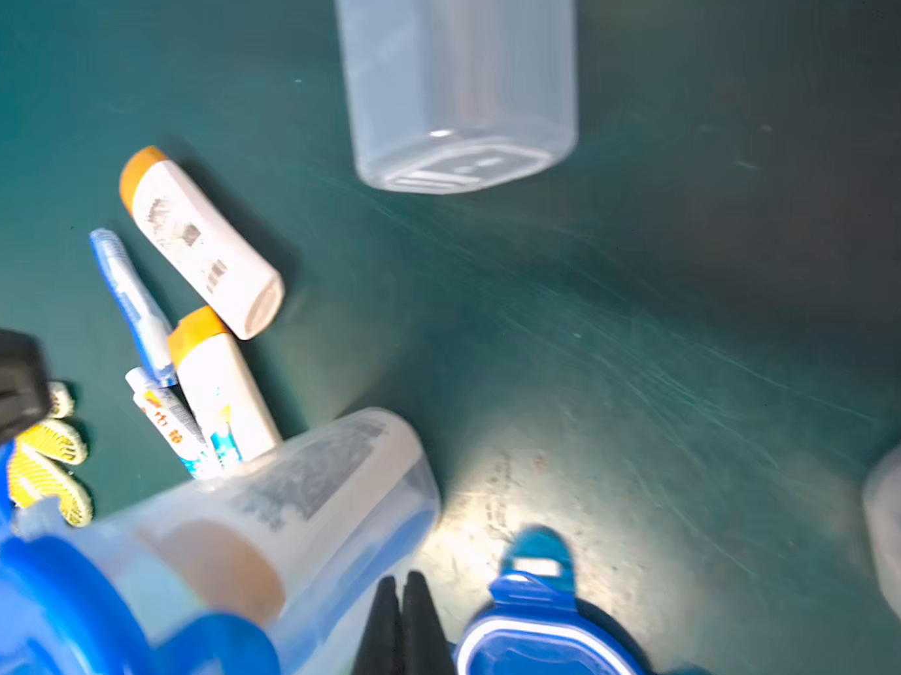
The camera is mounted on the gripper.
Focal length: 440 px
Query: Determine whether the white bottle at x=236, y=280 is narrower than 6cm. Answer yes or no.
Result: yes
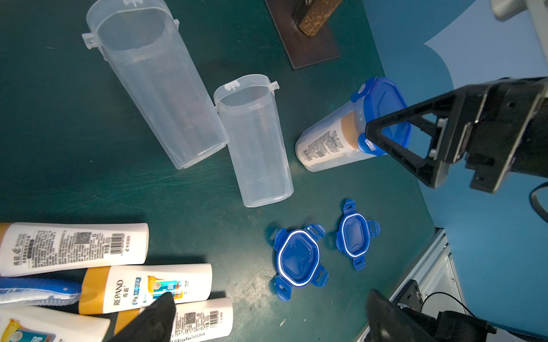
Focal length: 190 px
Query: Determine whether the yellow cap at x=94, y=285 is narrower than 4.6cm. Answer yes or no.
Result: yes
